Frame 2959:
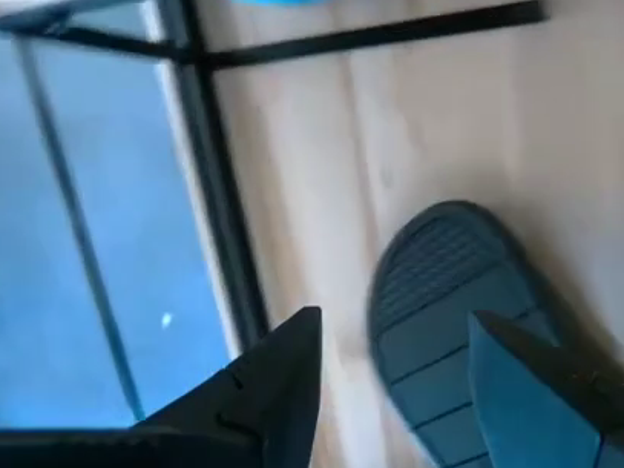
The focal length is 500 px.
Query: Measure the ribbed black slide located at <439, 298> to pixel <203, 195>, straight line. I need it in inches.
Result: about 7.2 in
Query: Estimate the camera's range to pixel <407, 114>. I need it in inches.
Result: about 11.2 in
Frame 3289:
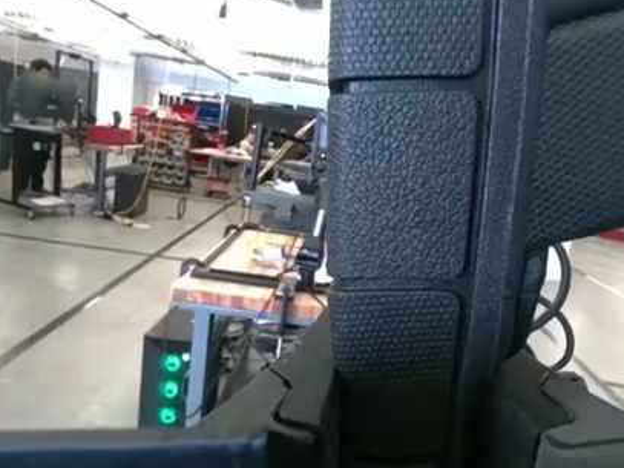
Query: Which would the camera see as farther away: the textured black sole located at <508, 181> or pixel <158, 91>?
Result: pixel <158, 91>
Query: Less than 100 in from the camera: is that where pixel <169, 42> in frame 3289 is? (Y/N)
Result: N
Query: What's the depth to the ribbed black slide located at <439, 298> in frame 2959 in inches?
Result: about 10.0 in
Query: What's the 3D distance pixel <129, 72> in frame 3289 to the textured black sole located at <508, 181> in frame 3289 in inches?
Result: about 228.4 in
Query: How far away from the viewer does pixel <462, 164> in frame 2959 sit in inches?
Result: about 11.0 in
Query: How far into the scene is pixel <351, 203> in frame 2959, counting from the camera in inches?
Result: about 12.6 in
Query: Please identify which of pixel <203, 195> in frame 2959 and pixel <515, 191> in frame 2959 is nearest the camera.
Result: pixel <515, 191> in frame 2959
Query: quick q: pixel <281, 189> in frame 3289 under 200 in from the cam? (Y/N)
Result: Y
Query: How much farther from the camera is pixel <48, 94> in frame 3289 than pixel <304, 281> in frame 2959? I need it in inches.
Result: 192.9 in
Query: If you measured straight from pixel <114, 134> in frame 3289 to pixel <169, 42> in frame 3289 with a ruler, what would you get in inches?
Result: about 43.9 in
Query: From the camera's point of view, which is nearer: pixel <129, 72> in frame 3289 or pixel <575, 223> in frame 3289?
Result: pixel <575, 223> in frame 3289
